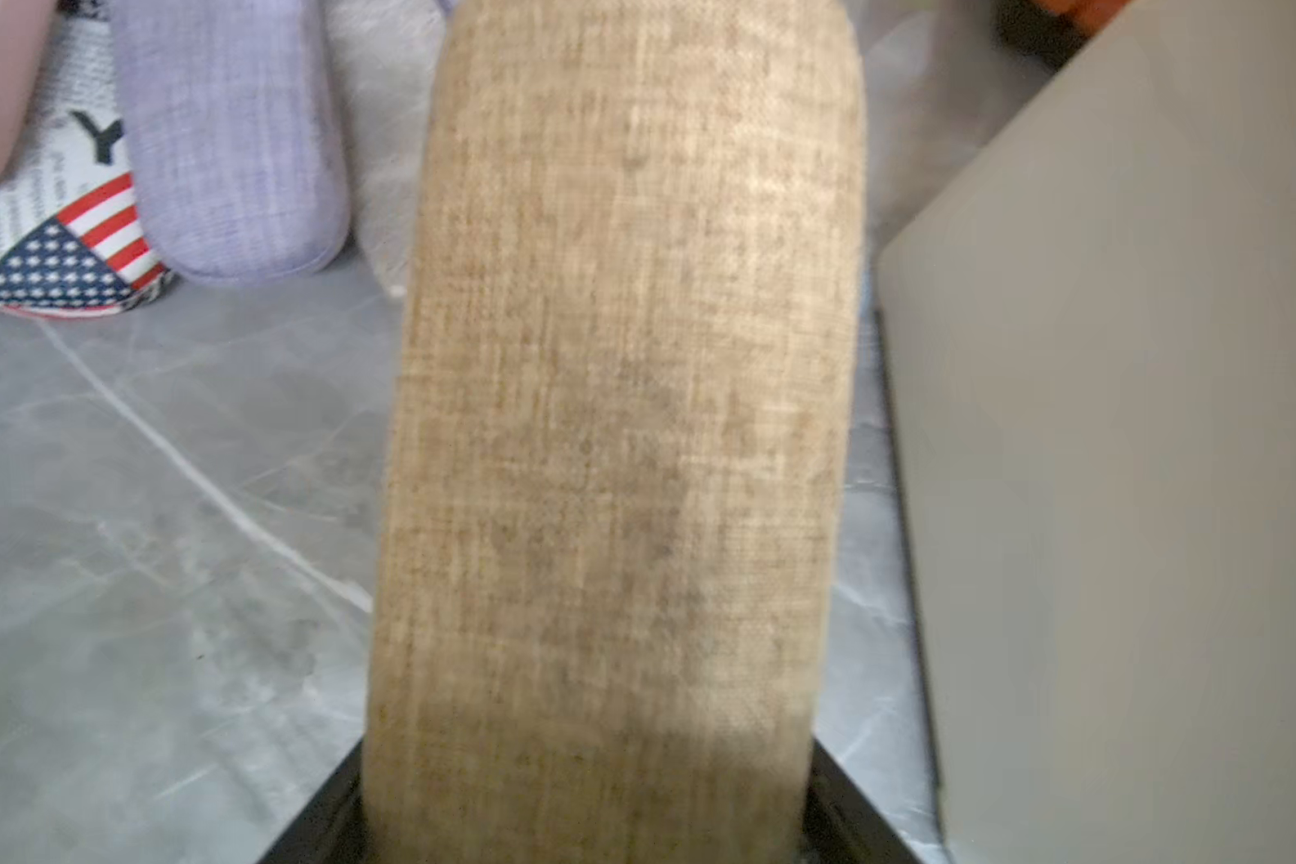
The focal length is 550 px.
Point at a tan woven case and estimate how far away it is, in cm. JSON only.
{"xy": [630, 330], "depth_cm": 6.2}
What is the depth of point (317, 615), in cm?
18.3
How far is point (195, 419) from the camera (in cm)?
18.9
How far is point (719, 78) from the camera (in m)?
0.063
